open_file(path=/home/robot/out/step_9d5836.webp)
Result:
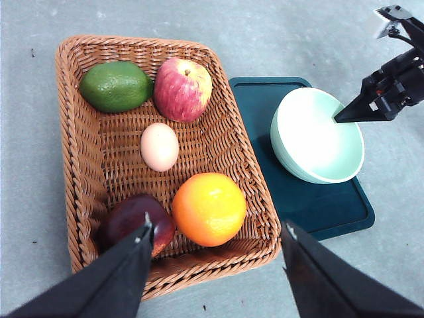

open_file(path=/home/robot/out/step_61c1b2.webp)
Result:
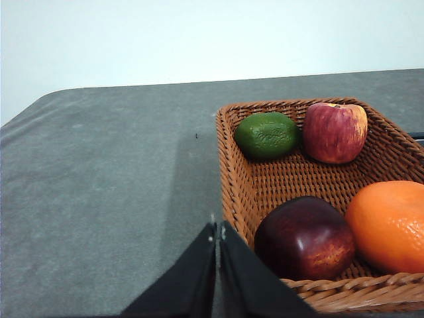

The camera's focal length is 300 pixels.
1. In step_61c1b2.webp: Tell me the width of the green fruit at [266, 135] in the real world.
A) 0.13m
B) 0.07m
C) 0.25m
B
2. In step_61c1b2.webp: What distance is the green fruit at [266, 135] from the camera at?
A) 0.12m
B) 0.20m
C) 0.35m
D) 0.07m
C
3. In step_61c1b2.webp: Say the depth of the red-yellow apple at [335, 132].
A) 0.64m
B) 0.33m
B
